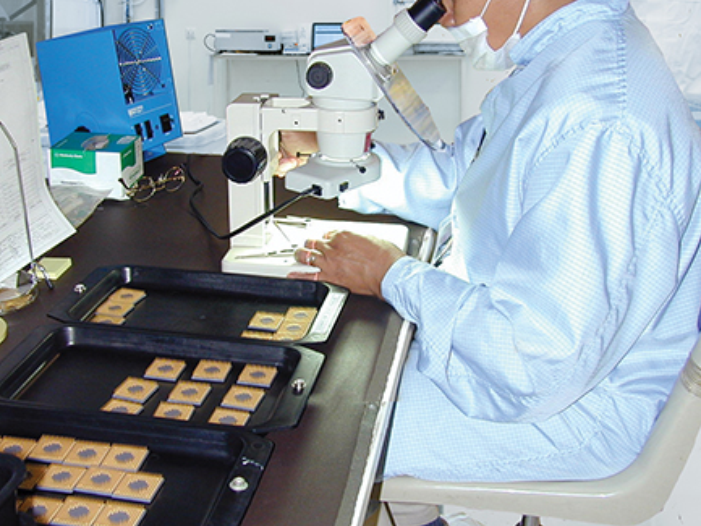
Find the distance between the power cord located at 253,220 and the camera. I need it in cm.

approx. 146.4 cm

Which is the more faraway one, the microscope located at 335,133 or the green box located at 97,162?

the green box

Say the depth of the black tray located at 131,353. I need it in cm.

approx. 129.3 cm

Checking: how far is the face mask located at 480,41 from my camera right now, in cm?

approx. 144.5 cm

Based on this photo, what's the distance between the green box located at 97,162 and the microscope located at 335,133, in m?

approx. 0.458 m

